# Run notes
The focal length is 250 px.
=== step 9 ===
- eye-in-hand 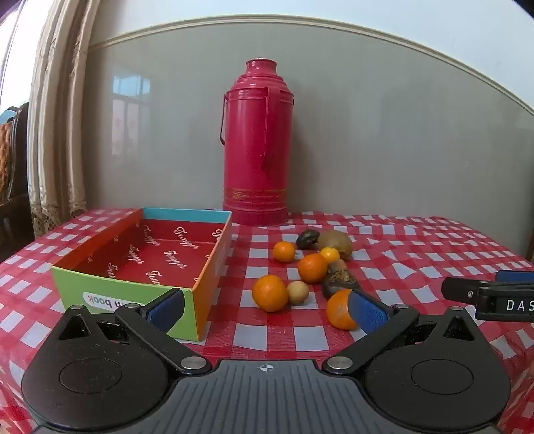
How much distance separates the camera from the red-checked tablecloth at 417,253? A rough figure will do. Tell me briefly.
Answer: Looks like 41cm.
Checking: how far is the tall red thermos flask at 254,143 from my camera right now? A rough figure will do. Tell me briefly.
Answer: Approximately 46cm.
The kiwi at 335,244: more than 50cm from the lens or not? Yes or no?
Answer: No
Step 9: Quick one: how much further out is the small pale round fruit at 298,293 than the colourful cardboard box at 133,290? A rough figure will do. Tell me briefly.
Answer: My estimate is 8cm.
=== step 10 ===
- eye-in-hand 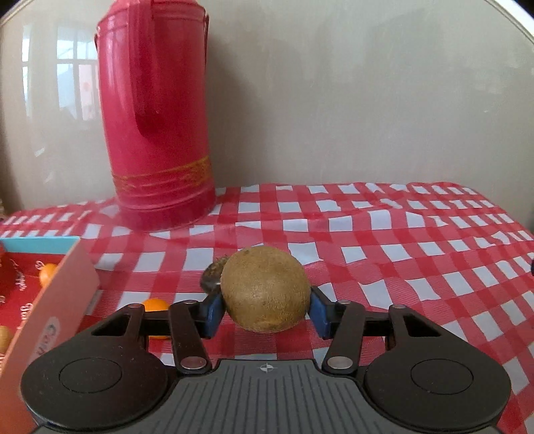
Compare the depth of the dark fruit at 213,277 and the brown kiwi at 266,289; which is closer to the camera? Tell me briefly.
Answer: The brown kiwi sits closer.
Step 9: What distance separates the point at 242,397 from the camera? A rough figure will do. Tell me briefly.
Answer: About 5cm from the camera.
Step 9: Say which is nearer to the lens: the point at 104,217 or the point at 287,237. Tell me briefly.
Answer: The point at 287,237 is the nearer one.
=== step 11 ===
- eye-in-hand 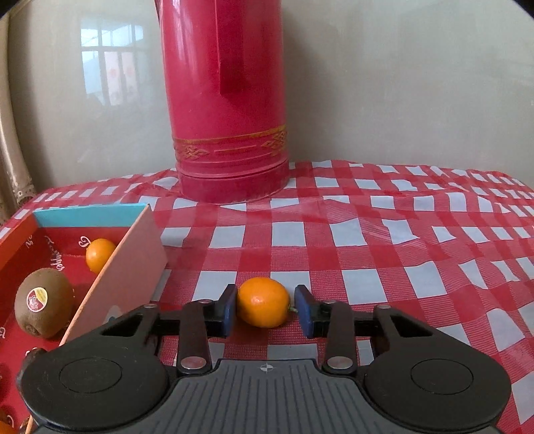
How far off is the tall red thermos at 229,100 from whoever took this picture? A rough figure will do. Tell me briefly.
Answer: Roughly 22cm from the viewpoint.
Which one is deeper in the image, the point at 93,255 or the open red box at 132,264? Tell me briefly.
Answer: Farther: the point at 93,255
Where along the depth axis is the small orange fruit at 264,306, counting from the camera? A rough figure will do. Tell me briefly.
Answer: Maybe 14cm.
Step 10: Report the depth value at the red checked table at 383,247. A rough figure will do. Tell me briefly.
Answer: About 27cm from the camera.
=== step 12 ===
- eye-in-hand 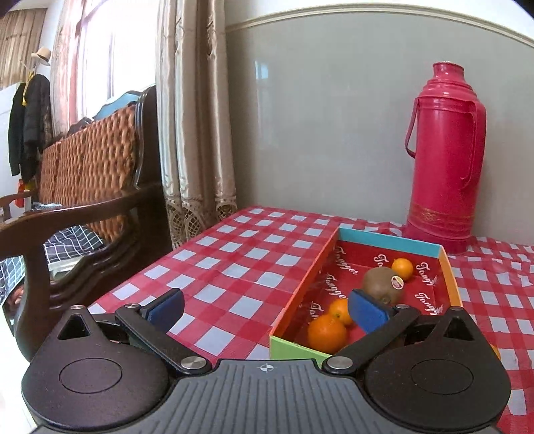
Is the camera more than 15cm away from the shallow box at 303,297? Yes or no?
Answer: Yes
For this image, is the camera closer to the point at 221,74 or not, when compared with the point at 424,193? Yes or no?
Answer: No
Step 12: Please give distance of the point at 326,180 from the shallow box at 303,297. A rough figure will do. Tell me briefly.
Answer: Roughly 42cm in a straight line.
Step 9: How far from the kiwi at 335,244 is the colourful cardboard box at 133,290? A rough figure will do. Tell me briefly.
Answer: 28cm
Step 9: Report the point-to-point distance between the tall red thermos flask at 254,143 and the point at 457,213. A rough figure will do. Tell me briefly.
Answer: 70cm
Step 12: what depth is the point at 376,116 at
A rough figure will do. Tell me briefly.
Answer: It's 49cm away.
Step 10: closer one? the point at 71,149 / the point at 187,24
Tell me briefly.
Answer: Going with the point at 187,24.
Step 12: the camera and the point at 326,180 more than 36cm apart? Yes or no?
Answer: Yes
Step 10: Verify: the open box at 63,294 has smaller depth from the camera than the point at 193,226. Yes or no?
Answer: Yes
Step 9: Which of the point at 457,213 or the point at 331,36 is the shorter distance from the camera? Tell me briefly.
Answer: The point at 331,36, I think.
